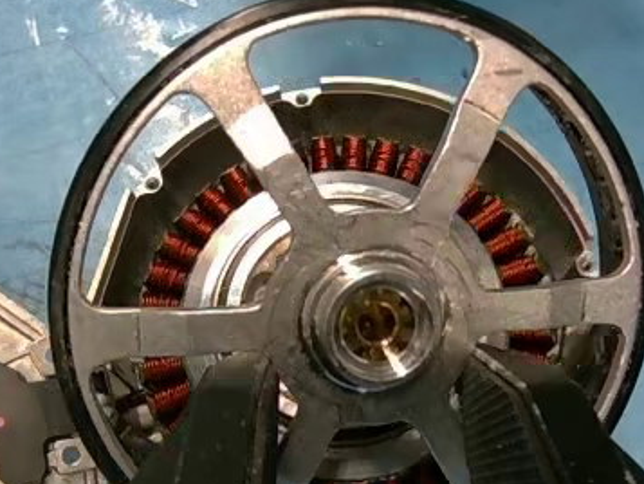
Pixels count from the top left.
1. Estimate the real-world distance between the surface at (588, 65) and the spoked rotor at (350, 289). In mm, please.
~144 millimeters
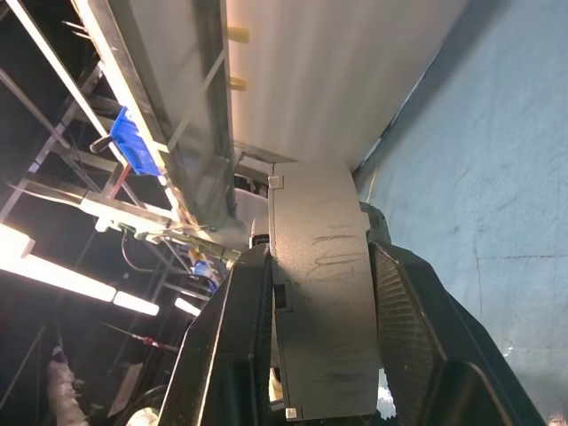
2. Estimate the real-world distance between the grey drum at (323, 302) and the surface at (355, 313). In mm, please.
~8 millimeters
